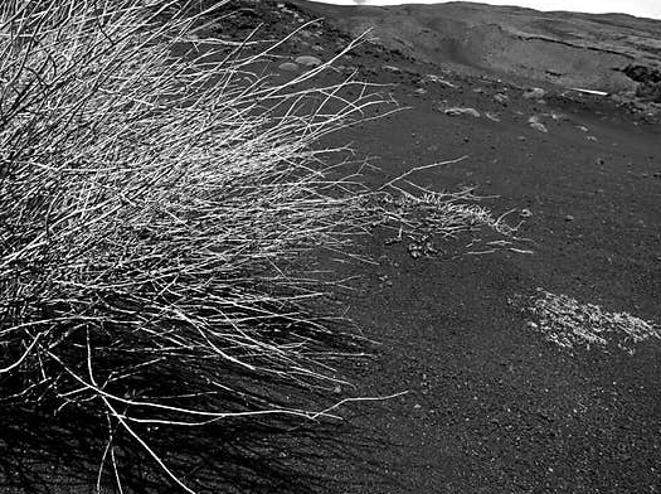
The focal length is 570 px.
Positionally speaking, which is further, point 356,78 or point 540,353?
point 356,78

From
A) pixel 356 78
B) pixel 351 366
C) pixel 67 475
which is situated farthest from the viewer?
pixel 356 78

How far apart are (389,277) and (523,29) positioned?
66.1 feet

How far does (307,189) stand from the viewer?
1994 millimetres

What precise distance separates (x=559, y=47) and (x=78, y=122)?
18.3m

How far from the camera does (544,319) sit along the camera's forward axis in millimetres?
2220

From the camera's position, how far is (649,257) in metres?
3.12

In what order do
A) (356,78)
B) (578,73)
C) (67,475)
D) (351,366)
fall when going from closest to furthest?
1. (67,475)
2. (351,366)
3. (356,78)
4. (578,73)

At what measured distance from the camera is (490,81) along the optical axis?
11.2 metres

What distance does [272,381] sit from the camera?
1.54 meters

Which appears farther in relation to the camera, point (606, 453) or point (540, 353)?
point (540, 353)

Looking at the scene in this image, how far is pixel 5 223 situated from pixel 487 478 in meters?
1.18

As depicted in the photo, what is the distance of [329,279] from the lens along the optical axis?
227 cm

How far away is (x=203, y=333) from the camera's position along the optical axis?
1.36m

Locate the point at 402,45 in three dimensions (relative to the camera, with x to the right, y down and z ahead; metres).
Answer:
(1.97, -5.56, 15.64)

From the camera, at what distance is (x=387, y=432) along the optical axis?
1463mm

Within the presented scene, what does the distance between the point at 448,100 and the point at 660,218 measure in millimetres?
4007

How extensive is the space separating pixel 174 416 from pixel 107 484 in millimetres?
215

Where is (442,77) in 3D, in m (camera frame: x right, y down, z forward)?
(1.84, -2.80, 9.40)

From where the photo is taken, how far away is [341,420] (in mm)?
1469

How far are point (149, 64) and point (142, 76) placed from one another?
86mm

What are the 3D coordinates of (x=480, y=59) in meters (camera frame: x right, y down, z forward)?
(4.43, -5.57, 16.92)

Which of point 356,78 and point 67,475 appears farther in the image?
point 356,78
